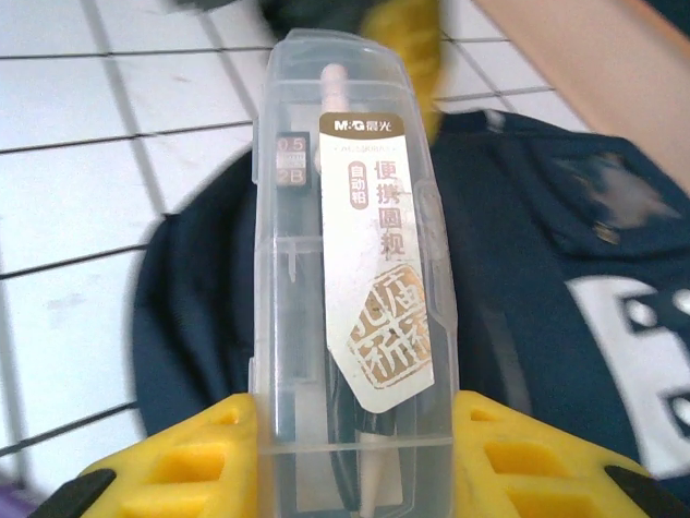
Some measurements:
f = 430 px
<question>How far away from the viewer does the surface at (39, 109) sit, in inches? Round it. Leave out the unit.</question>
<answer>13</answer>
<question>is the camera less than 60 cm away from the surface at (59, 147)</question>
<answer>yes</answer>
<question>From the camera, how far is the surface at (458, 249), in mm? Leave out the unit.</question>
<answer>257</answer>
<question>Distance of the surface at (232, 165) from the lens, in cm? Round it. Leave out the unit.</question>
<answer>28</answer>
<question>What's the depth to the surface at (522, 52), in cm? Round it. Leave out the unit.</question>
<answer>58</answer>
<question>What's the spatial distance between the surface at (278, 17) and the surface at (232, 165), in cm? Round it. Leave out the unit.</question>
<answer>13</answer>
